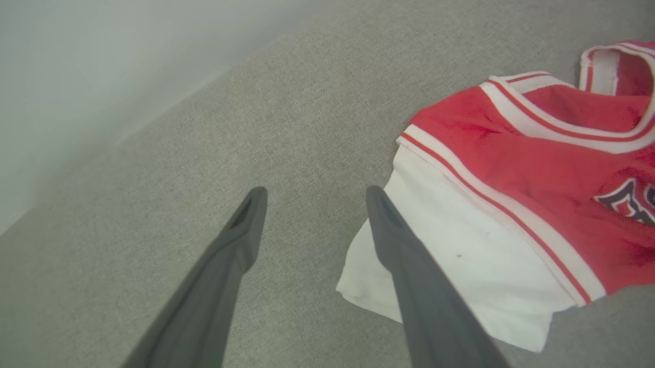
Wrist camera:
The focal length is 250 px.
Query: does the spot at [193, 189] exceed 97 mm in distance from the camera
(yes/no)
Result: Yes.
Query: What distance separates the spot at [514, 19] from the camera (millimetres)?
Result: 220 mm.
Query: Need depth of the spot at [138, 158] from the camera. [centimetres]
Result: 24 cm.
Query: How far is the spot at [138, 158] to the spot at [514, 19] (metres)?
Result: 0.38 m.
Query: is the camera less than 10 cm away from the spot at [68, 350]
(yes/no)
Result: No.
